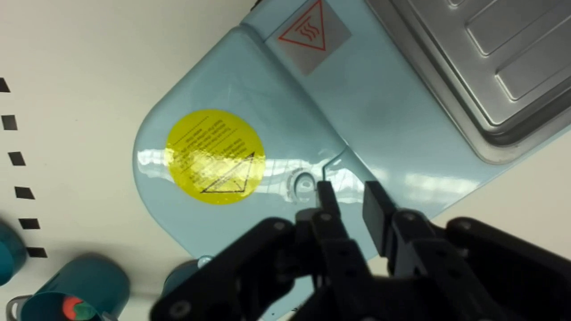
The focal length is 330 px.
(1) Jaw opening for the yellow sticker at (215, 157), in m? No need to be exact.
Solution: That'd be about 0.07 meters.
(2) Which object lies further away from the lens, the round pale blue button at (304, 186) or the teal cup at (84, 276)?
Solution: Looks like the teal cup.
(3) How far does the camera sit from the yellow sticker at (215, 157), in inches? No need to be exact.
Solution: Looks like 8 inches.
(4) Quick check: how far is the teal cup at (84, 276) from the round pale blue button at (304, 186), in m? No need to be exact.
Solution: Roughly 0.42 meters.
